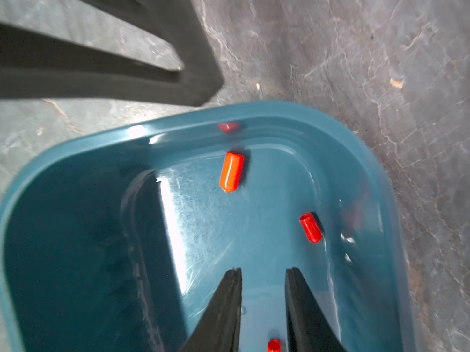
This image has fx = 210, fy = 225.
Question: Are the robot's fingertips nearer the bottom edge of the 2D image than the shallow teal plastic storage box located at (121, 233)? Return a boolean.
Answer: true

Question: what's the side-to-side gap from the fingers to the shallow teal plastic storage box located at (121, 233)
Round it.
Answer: 10cm to the left

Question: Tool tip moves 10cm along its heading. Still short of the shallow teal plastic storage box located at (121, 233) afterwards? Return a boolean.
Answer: false

